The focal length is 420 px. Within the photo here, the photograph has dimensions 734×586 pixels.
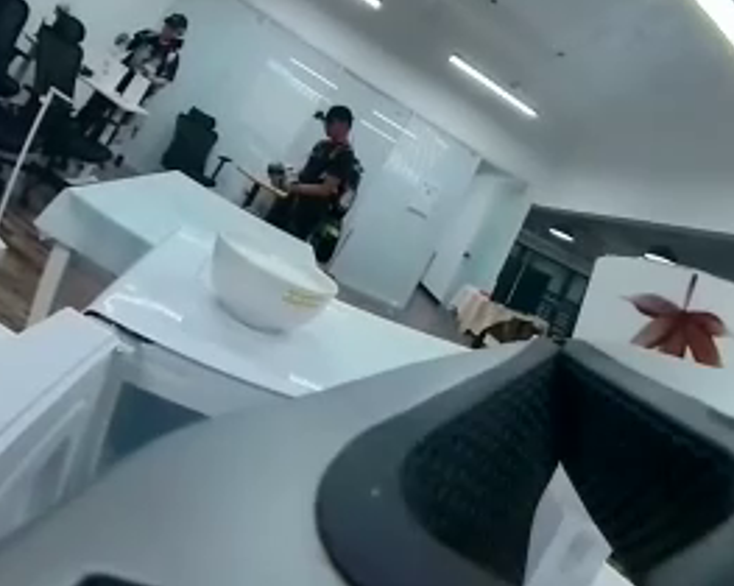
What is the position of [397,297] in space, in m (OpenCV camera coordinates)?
(0.373, 0.056, 5.581)

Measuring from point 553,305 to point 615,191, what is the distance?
7.839 ft

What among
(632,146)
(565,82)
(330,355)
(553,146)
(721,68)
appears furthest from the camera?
(553,146)

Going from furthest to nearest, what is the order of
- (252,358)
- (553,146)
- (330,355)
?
(553,146)
(330,355)
(252,358)

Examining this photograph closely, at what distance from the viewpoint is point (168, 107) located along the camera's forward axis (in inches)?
188.19

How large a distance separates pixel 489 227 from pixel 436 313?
1329 millimetres

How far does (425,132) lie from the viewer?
17.181ft

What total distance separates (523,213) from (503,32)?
97.52 inches

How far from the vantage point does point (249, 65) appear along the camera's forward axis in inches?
189.39

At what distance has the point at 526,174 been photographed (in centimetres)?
536.5

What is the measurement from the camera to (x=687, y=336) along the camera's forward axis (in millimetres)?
113

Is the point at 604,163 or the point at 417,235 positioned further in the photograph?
the point at 417,235

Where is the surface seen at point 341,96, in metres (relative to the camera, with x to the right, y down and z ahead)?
(-0.430, -2.326, 5.023)

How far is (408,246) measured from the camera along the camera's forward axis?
547.4 centimetres

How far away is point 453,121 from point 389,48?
1.289 metres

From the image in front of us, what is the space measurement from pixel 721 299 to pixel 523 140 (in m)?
5.948

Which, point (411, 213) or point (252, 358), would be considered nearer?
point (252, 358)

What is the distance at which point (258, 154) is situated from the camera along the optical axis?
16.382 ft

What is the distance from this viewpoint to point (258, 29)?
4.744 metres

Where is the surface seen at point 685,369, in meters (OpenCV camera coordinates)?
(0.066, 0.022, 0.078)

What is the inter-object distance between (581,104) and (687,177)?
2192mm

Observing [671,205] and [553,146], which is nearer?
[671,205]

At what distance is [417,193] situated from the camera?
5353mm
